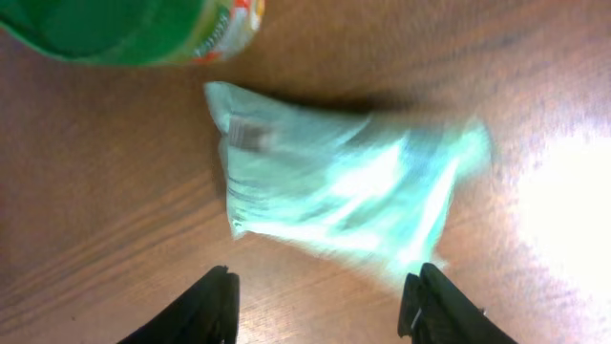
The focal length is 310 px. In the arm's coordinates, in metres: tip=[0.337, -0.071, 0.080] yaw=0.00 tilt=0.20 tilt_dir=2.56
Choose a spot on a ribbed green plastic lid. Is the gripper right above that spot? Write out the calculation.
Ribbed green plastic lid: pixel (96, 32)
Going straight down, the gripper lands at: (328, 190)
Error right in the picture ≈ -0.061 m
Error up in the picture ≈ 0.073 m
Picture right, in the arm's axes = (cos(yaw), sin(yaw)) = (cos(0.00), sin(0.00)) = (1.000, 0.000)
Picture up, in the arm's axes = (-sin(yaw), cos(yaw)) = (0.000, 1.000)
Move = error right × picture right + error up × picture up = -0.061 × (1.000, 0.000) + 0.073 × (0.000, 1.000) = (-0.061, 0.073) m
New position = tip + move = (0.337, -0.071) + (-0.061, 0.073) = (0.276, 0.002) m
Distance to move = √((-0.061)² + 0.073²) = 0.095 m
Lined up (within 0.02 m)? 0.095 ≥ 0.02, so no
